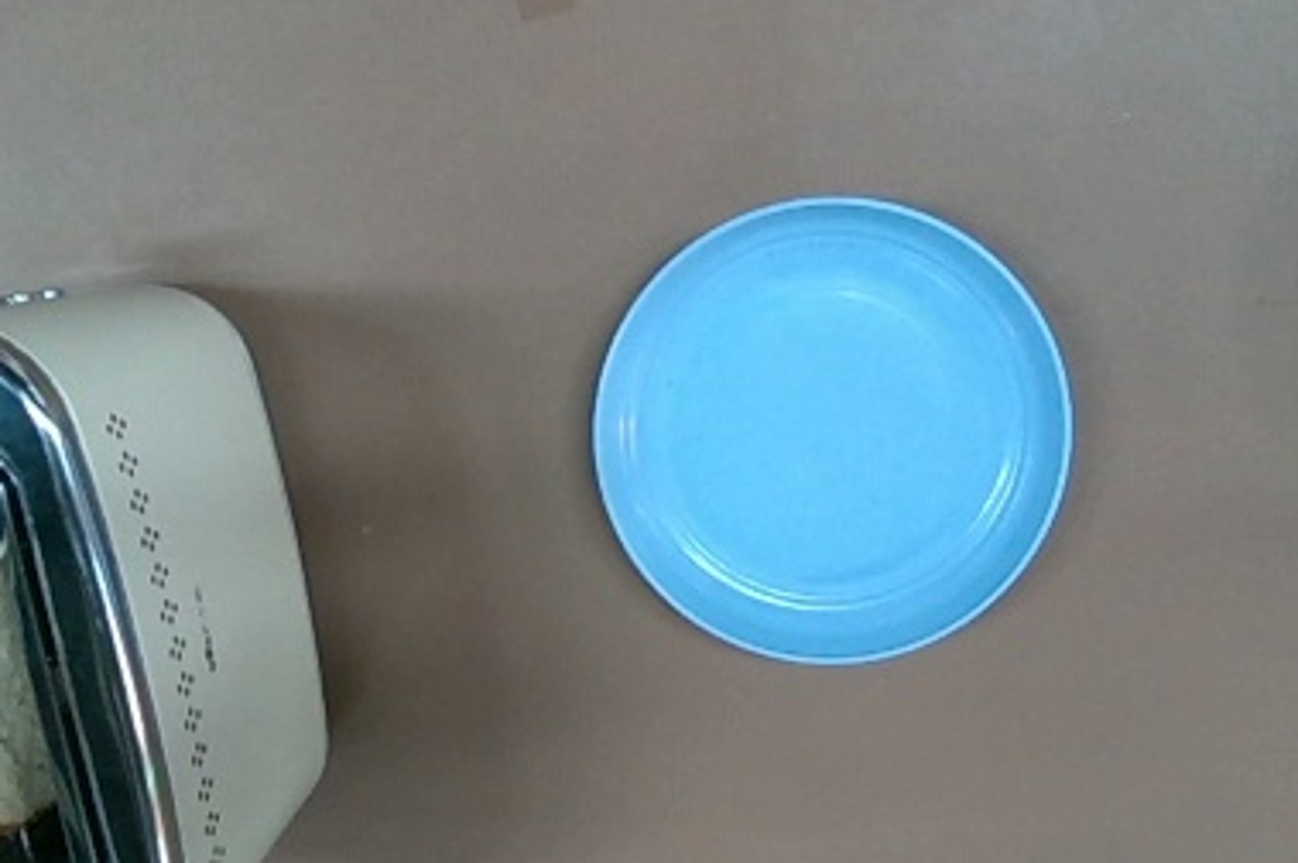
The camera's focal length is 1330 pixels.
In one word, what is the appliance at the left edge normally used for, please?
Toasting
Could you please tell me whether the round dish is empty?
Yes, it is empty.
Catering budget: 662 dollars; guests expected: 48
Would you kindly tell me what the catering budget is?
The catering budget is 662 dollars.
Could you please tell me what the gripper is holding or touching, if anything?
Nothing that can be seen.
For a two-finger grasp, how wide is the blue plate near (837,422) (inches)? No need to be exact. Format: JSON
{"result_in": 8}
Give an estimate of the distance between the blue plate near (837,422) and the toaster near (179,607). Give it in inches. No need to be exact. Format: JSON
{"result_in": 11}
